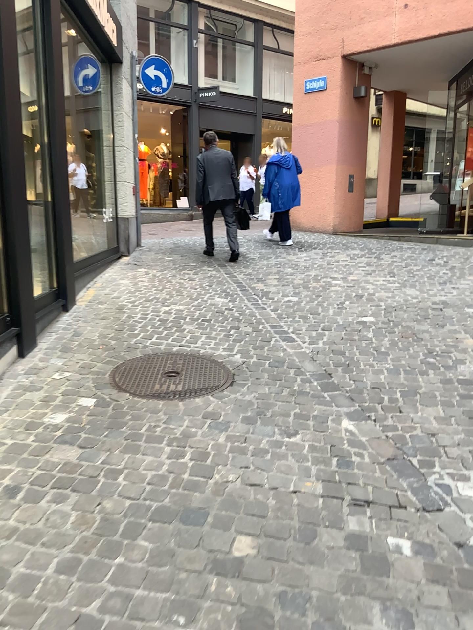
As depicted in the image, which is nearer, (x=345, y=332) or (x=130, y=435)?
(x=130, y=435)

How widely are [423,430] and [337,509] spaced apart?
0.86 meters

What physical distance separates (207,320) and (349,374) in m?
1.42

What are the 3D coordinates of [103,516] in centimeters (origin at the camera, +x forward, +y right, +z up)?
(192, -48, -76)

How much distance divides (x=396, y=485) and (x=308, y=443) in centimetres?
46

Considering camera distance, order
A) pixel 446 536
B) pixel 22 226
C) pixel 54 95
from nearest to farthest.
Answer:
pixel 446 536
pixel 22 226
pixel 54 95

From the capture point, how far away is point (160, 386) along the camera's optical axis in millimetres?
3082

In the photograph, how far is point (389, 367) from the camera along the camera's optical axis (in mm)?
3480

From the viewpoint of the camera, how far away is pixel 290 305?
15.9 ft

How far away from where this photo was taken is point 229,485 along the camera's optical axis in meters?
2.16

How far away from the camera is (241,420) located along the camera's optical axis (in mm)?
2719

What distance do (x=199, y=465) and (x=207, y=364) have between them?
121 cm

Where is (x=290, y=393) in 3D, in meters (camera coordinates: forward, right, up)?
(3.07, 0.32, -0.50)

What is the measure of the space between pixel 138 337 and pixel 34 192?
1.40m

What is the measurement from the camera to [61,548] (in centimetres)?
176

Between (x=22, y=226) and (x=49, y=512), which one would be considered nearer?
(x=49, y=512)

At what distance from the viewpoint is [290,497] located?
82.8 inches

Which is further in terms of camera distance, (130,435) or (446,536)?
(130,435)

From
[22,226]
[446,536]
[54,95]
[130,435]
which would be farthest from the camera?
[54,95]

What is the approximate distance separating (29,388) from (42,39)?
8.91 feet

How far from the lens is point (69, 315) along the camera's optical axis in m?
4.27

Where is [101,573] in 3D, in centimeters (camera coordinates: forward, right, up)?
(166, -43, -84)

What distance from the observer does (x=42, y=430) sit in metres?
2.50
